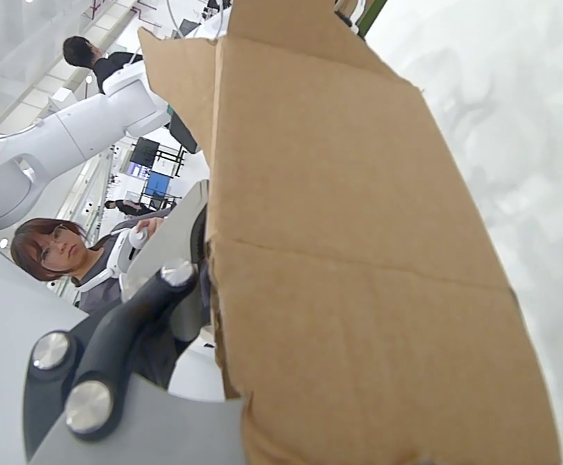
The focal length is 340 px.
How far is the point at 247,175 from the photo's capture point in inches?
2.84

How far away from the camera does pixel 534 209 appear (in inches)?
10.57

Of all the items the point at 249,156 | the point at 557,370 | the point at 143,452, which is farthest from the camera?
the point at 557,370

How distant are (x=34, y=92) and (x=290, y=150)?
253.91 inches

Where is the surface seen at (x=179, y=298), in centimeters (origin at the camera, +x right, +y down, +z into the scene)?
(-2.4, 1.5, 7.8)

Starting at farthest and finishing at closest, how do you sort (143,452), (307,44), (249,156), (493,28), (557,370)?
(493,28), (557,370), (307,44), (249,156), (143,452)

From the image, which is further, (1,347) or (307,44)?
(1,347)

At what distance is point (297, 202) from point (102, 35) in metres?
7.181

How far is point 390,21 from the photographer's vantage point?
1.510 feet

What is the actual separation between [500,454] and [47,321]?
43.7 cm

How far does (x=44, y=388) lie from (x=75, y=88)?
6534 mm

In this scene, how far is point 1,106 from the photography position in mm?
4163

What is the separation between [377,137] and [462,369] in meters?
0.053

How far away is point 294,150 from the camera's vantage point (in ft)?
0.258

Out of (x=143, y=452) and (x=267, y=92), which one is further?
(x=267, y=92)

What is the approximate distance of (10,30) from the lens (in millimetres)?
3873

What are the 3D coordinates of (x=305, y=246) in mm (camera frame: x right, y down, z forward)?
(4, 2, 67)

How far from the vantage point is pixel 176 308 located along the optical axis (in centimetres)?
7.8

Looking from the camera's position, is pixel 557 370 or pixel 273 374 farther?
pixel 557 370

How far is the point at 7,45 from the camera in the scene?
3.924 m

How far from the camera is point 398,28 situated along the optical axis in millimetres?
441

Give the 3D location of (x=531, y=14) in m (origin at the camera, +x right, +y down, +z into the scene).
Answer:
(0.222, -0.188, 0.275)

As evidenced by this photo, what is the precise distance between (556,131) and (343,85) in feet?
0.821
